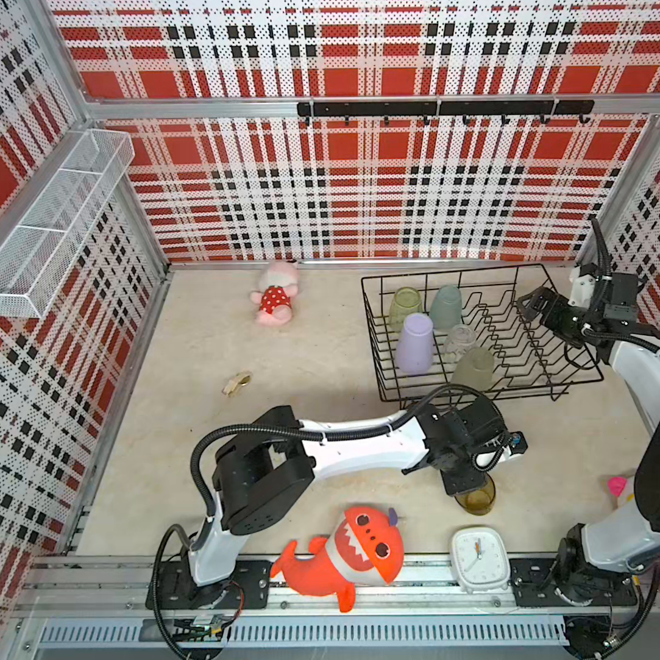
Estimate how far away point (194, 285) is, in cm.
120.3
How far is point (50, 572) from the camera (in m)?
0.80
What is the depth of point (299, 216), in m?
1.18
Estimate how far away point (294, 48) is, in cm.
84.3
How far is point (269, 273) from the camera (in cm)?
111.0
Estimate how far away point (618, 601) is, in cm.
72.6
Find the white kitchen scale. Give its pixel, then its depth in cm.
(481, 554), 75.3 cm
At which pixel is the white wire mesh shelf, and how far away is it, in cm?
(49, 238), 75.5 cm
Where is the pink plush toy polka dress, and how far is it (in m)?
(277, 281), 1.107 m
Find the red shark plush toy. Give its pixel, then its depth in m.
(369, 542), 0.711 m
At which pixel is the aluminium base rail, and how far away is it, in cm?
(68, 606), 73.0 cm
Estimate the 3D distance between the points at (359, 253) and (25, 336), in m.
0.80
